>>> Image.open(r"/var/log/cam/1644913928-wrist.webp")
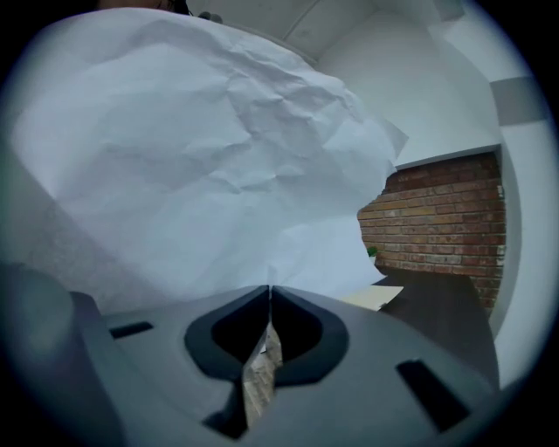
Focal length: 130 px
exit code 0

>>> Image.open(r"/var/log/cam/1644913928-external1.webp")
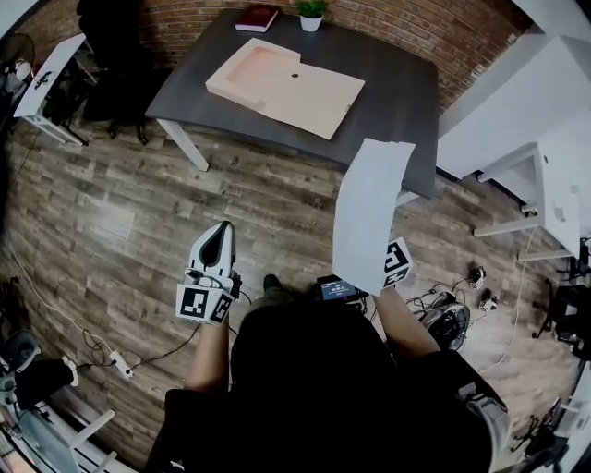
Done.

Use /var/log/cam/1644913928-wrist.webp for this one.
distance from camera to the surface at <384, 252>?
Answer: 0.797 m
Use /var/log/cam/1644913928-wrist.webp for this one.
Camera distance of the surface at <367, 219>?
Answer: 0.927 m
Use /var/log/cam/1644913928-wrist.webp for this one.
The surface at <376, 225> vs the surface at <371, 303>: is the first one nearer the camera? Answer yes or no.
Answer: no
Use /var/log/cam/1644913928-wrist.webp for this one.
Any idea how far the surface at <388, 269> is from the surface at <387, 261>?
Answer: 0.074 m
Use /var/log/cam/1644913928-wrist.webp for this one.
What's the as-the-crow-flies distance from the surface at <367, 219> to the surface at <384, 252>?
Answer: 0.290 m
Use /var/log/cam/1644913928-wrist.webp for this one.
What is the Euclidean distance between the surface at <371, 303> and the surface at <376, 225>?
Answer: 0.711 m
